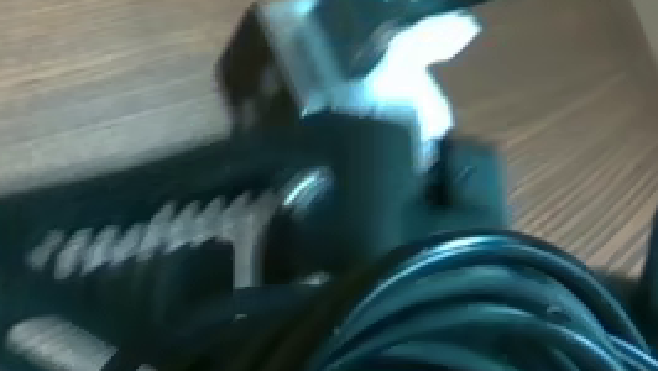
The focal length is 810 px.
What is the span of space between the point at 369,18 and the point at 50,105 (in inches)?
7.18

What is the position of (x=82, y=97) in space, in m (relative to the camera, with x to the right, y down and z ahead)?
(-0.111, -0.040, 0.350)

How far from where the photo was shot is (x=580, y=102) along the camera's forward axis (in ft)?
2.295

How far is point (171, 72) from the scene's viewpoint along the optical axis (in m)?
0.391

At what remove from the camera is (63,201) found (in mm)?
146

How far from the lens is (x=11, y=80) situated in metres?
0.326

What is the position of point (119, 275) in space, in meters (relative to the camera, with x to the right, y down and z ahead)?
(-0.039, 0.017, 0.145)

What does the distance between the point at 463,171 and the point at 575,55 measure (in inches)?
22.92

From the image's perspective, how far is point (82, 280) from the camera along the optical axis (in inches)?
5.60

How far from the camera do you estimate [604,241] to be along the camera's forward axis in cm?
66.3

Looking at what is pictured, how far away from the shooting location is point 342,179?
0.511 feet

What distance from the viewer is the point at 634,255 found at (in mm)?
694

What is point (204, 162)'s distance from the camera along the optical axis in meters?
0.154

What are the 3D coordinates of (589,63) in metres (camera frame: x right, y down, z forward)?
(0.218, -0.105, 0.731)

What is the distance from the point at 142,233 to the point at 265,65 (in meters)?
0.081
